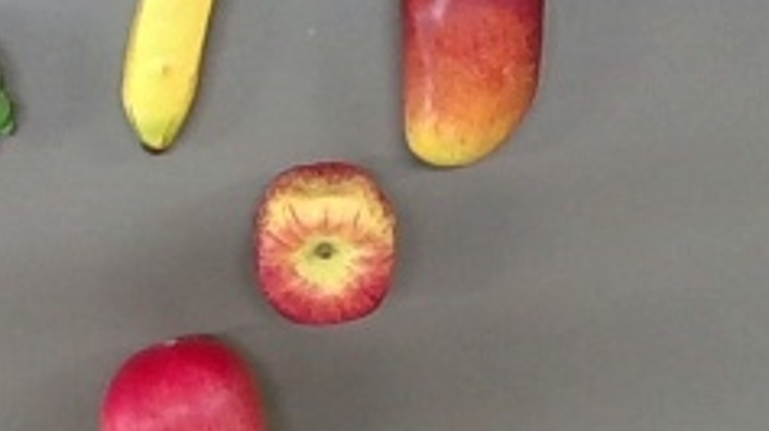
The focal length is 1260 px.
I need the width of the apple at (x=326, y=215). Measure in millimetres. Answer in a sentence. The apple at (x=326, y=215) is roughly 61 millimetres across.
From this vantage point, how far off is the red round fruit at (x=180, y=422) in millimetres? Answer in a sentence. The photo places the red round fruit at (x=180, y=422) at a depth of 563 millimetres.
